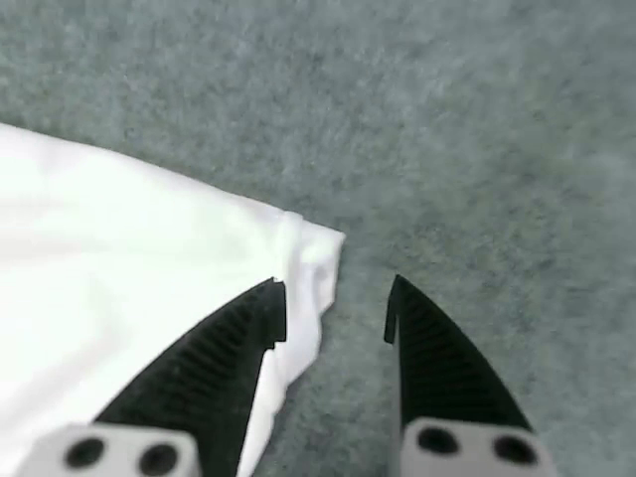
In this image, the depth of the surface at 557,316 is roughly 217 millimeters.
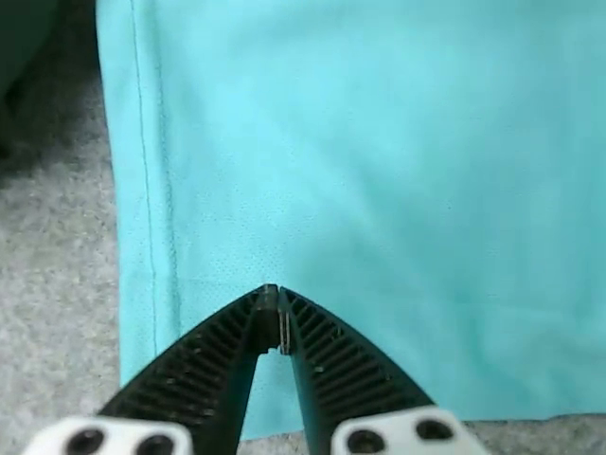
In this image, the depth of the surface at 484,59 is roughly 152 millimeters.
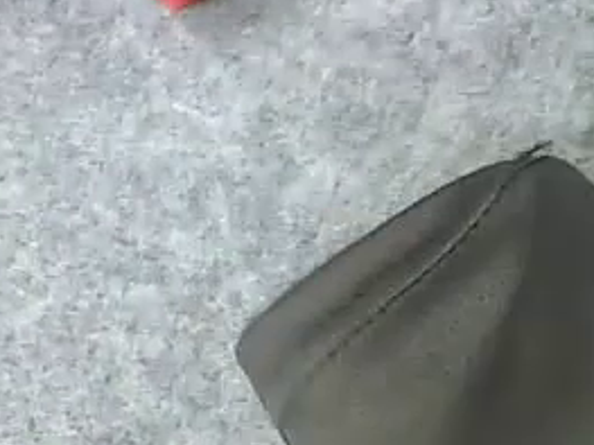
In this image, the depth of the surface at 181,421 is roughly 187 millimeters.
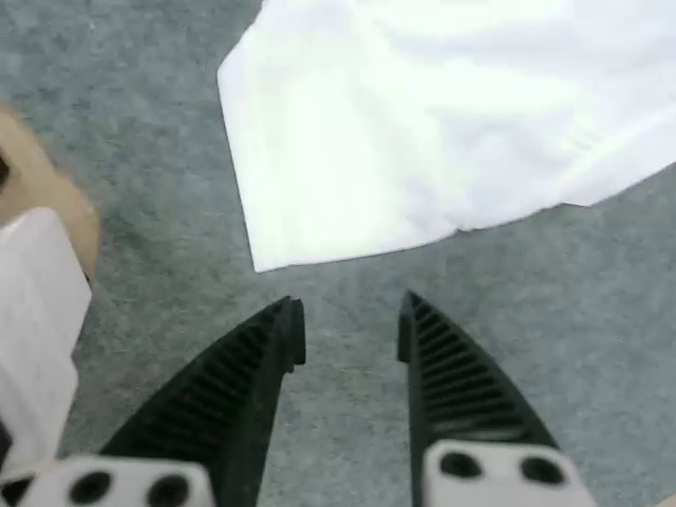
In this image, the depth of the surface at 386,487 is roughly 323 millimeters.
